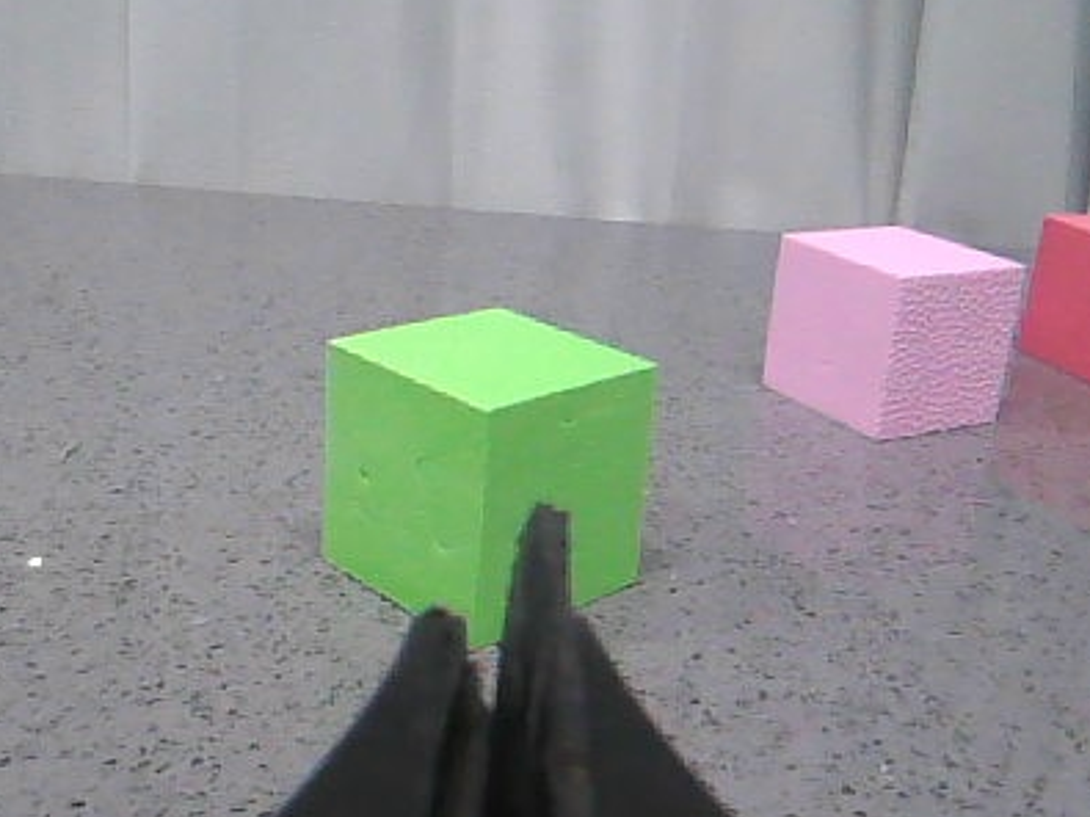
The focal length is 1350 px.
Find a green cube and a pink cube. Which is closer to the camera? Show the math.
Green cube: at (478, 415), depth ≈ 30.5 cm
Pink cube: at (889, 318), depth ≈ 46.4 cm
Comparison: 30.5 < 46.4
Closer to the camera: green cube
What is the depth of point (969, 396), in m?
0.492
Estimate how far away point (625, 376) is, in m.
0.333
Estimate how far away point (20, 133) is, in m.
0.788
